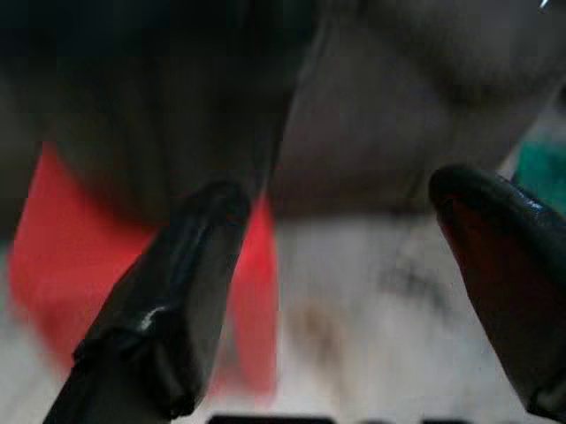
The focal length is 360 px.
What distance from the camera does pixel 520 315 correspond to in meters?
0.068

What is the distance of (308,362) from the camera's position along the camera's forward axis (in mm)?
756

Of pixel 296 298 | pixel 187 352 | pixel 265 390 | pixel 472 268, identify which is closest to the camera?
pixel 187 352

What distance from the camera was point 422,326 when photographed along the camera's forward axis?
0.847 m

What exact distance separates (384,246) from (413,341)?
0.259 meters

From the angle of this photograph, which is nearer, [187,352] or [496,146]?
[187,352]

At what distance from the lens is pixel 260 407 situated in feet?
2.260

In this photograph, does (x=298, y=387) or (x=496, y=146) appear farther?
(x=496, y=146)

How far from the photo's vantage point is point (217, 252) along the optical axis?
2.80 inches

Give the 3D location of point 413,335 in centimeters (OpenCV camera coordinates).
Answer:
(30.0, 28.9, 83.0)

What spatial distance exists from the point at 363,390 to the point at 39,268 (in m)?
0.645

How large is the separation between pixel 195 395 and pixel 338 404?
74.5 cm

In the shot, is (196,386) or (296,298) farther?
(296,298)

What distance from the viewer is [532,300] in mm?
65

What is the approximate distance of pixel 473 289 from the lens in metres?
0.085

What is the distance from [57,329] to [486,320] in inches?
17.14

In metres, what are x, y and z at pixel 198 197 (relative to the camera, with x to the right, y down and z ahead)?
(-0.018, -0.003, 0.077)

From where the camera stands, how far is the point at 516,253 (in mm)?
67

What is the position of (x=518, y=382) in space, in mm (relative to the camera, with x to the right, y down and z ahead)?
(46, 34, 70)

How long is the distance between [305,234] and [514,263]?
90.4 cm

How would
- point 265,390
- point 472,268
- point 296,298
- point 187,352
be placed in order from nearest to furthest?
1. point 187,352
2. point 472,268
3. point 265,390
4. point 296,298

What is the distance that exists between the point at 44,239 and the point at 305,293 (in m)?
0.604

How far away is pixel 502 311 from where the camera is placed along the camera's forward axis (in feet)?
0.240
